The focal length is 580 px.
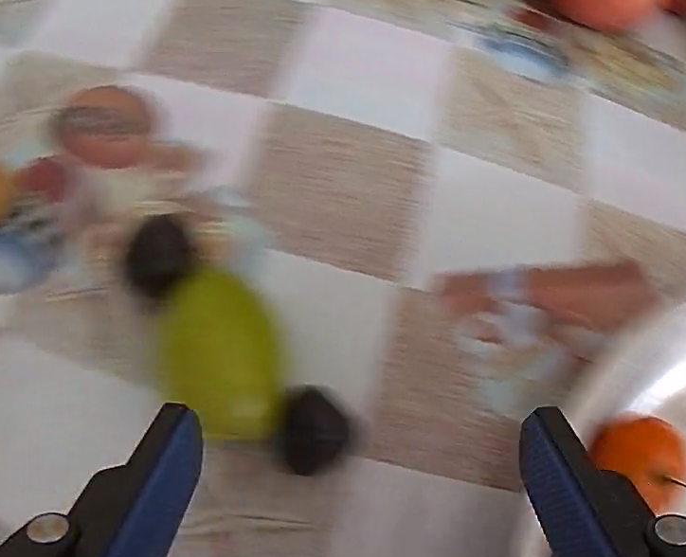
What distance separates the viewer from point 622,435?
0.166m

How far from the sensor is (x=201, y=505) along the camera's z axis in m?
0.172

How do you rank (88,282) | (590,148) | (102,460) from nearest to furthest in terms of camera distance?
(102,460) < (88,282) < (590,148)

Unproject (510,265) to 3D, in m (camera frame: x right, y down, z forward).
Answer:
(0.063, -0.005, 0.213)

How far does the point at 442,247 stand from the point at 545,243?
1.67 inches

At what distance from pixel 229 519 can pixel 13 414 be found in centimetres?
8.3

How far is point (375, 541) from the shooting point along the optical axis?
0.564 feet

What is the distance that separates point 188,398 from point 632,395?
0.146 meters

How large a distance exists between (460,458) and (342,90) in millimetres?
153

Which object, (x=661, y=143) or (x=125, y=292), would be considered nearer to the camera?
(x=125, y=292)

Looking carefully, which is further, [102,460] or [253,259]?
[253,259]

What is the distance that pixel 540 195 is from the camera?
22.6 cm

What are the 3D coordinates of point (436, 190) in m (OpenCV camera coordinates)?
(0.036, -0.034, 0.222)

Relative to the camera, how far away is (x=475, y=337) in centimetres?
20.1

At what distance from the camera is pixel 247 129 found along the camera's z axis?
225mm

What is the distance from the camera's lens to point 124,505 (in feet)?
0.263

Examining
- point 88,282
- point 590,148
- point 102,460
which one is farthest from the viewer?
point 590,148

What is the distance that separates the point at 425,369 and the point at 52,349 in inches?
5.13

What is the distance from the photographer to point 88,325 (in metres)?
0.190

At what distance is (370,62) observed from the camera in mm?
244

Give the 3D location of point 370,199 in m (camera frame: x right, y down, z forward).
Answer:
(0.010, -0.030, 0.218)

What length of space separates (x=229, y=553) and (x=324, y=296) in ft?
0.303
